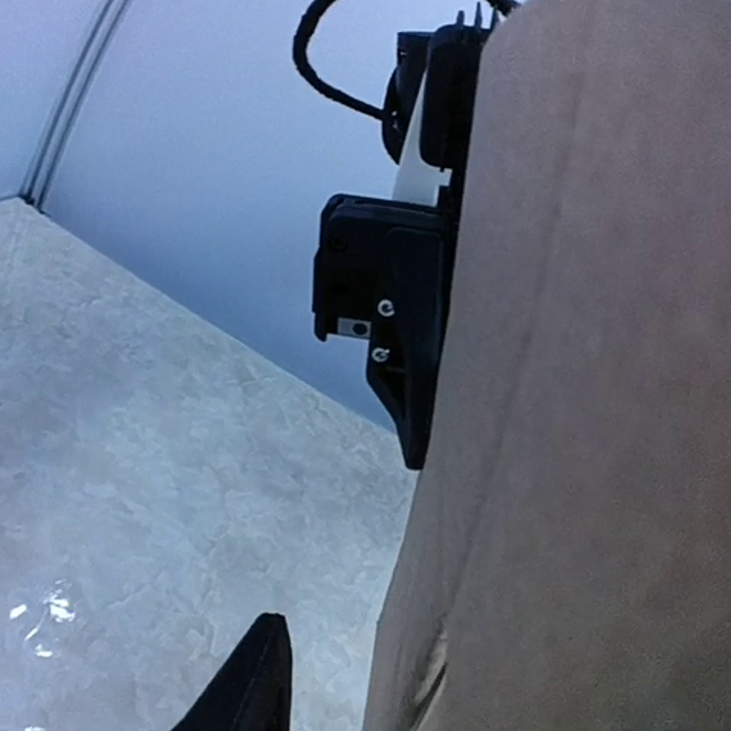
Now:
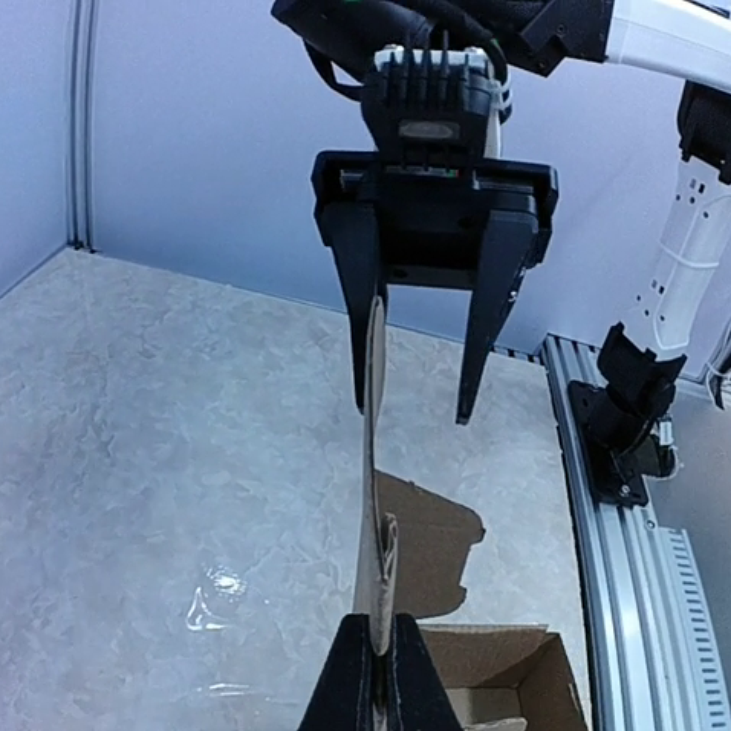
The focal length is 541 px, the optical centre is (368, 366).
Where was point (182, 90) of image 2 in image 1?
[195, 83]
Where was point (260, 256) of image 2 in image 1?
[207, 278]
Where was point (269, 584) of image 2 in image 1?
[133, 627]
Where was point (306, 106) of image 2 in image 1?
[310, 142]
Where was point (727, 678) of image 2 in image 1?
out of view
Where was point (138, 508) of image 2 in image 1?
[5, 493]
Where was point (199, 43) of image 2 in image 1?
[231, 42]
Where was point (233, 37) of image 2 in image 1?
[266, 48]
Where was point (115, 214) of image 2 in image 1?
[77, 184]
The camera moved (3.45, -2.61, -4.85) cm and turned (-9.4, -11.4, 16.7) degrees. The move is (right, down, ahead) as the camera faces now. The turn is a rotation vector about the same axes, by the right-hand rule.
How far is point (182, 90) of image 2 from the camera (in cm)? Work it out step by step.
Same point in image 1: (195, 83)
Lens distortion: too large to triangulate
Depth by eye ~ 62.0 cm
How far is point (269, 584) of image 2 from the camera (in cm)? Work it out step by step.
Same point in image 1: (133, 627)
Lens distortion: too large to triangulate
Depth by eye ~ 37.8 cm
